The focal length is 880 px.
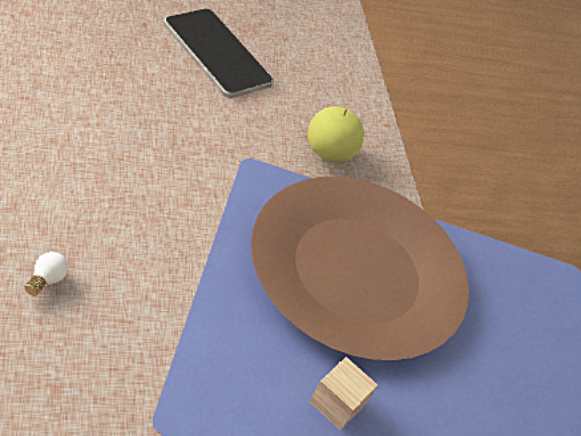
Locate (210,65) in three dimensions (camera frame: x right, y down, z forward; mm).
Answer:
(-94, -179, 1029)

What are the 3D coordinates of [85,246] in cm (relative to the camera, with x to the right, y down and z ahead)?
(-19.2, 2.7, 82.4)

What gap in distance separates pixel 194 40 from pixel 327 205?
0.923 ft

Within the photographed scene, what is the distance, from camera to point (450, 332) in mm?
849

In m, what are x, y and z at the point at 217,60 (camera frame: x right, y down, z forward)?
(-0.087, -0.187, 1.038)

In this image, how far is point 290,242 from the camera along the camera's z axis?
0.88 metres

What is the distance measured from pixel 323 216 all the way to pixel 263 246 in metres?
0.09

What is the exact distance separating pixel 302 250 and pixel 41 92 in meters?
0.33

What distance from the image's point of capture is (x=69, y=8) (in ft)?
3.42

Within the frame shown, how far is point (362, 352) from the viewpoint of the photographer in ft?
2.65

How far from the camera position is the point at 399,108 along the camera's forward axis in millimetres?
2383

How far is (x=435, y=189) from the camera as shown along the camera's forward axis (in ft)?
7.25

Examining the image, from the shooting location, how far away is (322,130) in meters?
0.95

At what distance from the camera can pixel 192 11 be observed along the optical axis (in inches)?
42.83

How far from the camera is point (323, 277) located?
87.0cm

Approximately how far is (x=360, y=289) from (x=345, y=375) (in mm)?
131

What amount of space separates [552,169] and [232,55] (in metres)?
1.55

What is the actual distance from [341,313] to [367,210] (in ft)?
0.46
